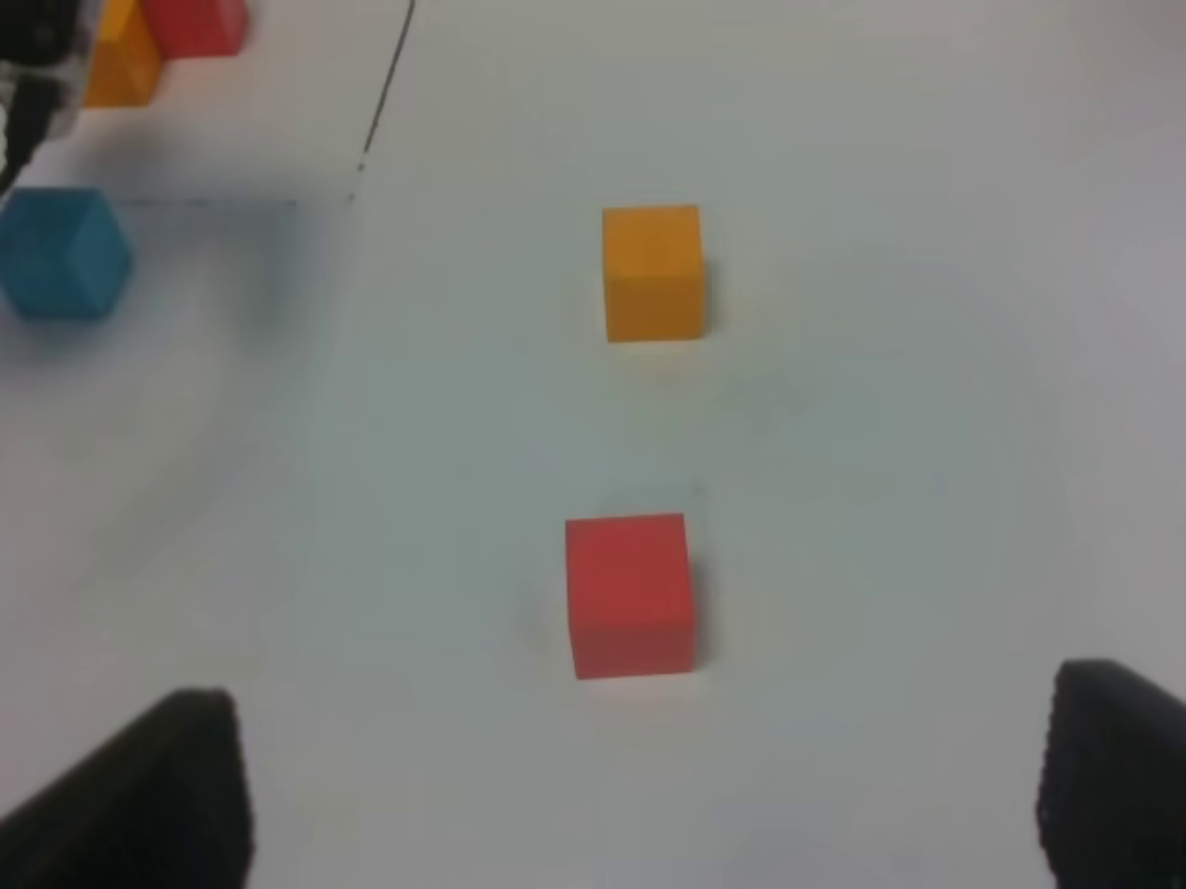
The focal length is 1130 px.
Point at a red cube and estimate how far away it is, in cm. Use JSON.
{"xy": [630, 593], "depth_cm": 34.5}
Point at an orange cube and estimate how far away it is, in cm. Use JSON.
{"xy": [653, 273], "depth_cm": 42.8}
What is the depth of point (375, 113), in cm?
54.7
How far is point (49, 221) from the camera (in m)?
0.443
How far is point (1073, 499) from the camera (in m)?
0.415
